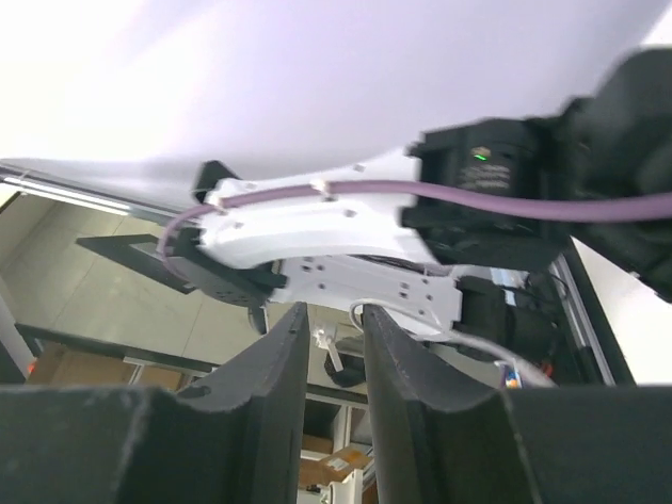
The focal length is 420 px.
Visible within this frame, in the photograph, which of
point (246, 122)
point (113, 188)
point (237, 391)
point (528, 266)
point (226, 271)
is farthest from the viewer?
point (113, 188)

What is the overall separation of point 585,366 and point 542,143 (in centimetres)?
32.5

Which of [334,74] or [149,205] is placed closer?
[334,74]

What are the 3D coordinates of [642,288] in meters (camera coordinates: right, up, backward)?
(0.296, -0.035, -0.395)

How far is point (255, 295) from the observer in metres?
0.360

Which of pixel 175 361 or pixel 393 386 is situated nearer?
pixel 393 386

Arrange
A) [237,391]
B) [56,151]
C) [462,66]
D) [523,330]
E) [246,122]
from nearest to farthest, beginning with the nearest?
[237,391] → [523,330] → [462,66] → [246,122] → [56,151]

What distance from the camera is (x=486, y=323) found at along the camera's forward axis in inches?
17.56

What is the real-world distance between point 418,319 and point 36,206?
365.8 centimetres

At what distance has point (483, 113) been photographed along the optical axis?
661 millimetres

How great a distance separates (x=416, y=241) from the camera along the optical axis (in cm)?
23.7

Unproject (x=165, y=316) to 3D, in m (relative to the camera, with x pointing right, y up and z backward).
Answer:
(-1.217, -0.464, -2.980)

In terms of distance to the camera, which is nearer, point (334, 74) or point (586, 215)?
point (586, 215)

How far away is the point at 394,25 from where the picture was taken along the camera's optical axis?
0.568 metres

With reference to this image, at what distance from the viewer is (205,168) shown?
0.332 meters

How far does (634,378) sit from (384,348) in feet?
1.317

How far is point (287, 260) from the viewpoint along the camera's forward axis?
1.275 feet

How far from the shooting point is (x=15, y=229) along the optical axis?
3.042 metres

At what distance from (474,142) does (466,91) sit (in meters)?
0.467

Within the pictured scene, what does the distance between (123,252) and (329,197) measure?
60.7 centimetres

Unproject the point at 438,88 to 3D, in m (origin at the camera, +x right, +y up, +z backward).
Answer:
(0.157, 0.249, -0.633)

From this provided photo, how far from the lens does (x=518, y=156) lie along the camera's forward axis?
0.212m

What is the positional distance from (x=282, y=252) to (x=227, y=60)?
1.450 ft
